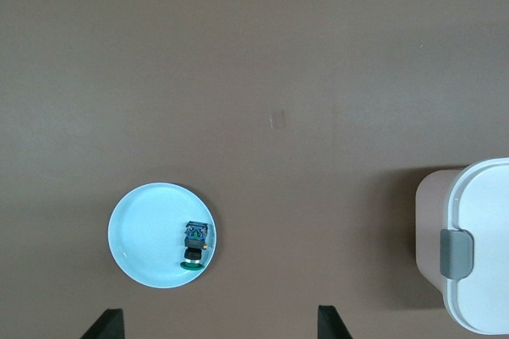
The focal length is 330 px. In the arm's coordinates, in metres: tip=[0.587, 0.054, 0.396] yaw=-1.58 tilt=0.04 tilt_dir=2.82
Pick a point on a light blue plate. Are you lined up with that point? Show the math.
Light blue plate: at (150, 219)
Spot straight below the gripper: (241, 194)
Gap right in the picture ≈ -0.159 m
Gap up in the picture ≈ -0.040 m
Picture right, in the arm's axes = (cos(yaw), sin(yaw)) = (cos(-1.58), sin(-1.58)) = (-0.009, -1.000)
Picture up, in the arm's axes = (-sin(yaw), cos(yaw)) = (1.000, -0.009)
Move = gap right · picture right + gap up · picture up = -0.159 · (-0.009, -1.000) + (-0.040) · (1.000, -0.009) = (-0.039, 0.159) m
New position = tip + move = (0.587, 0.054) + (-0.039, 0.159) = (0.548, 0.213) m
Distance to move = √((-0.039)² + 0.159²) = 0.164 m
Lined up (within 0.02 m)? 0.164 ≥ 0.02, so no
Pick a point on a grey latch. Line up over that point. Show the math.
Grey latch: at (456, 242)
Spot straight below the gripper: (241, 194)
Gap right in the picture ≈ 0.276 m
Gap up in the picture ≈ -0.043 m
Picture right, in the arm's axes = (cos(yaw), sin(yaw)) = (cos(-1.58), sin(-1.58)) = (-0.009, -1.000)
Picture up, in the arm's axes = (-sin(yaw), cos(yaw)) = (1.000, -0.009)
Move = gap right · picture right + gap up · picture up = 0.276 · (-0.009, -1.000) + (-0.043) · (1.000, -0.009) = (-0.045, -0.276) m
New position = tip + move = (0.587, 0.054) + (-0.045, -0.276) = (0.542, -0.222) m
Distance to move = √((-0.045)² + (-0.276)²) = 0.280 m
Lined up before moving (within 0.02 m)? 0.280 ≥ 0.02, so no
